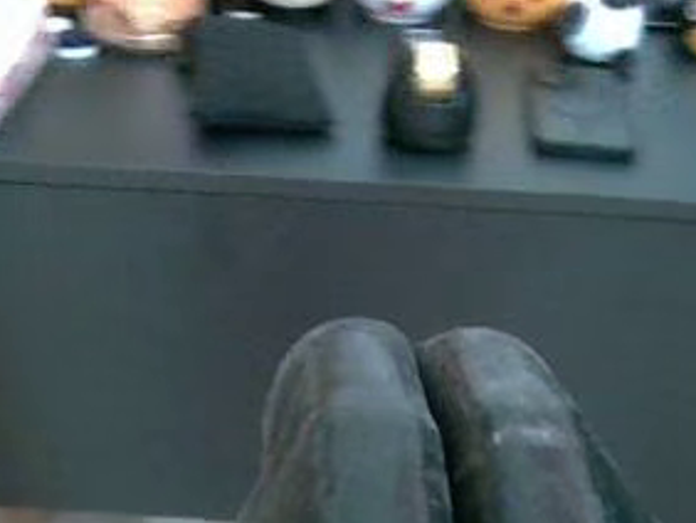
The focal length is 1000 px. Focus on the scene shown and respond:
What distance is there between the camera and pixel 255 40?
2.621 feet

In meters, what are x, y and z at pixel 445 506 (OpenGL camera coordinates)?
(0.006, -0.016, -0.065)

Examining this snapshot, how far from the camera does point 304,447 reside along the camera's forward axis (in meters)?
0.07

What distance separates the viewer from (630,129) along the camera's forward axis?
742 millimetres

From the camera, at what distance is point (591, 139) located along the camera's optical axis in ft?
2.37

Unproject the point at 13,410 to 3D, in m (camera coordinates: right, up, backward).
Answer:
(-0.275, -0.123, -0.799)

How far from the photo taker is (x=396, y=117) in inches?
28.35

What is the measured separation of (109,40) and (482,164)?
0.34 meters

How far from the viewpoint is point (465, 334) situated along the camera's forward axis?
0.294 feet

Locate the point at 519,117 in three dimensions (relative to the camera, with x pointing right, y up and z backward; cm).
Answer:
(12.8, 10.8, -77.3)

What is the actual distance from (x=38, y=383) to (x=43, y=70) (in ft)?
0.81

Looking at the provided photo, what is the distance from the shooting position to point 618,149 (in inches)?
28.14

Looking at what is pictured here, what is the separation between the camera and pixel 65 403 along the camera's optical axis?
2.601 ft

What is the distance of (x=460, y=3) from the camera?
960 millimetres
